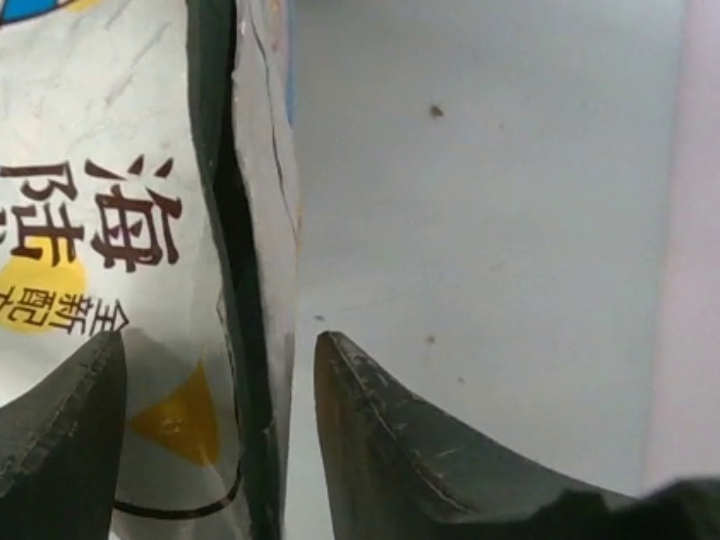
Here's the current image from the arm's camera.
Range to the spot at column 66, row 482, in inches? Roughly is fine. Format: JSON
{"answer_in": 3}

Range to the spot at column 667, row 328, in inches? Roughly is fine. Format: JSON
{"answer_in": 30}

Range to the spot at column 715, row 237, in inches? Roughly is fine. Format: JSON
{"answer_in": 29}

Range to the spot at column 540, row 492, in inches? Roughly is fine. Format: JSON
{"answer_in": 3}

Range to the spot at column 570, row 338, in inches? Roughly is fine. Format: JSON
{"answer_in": 26}

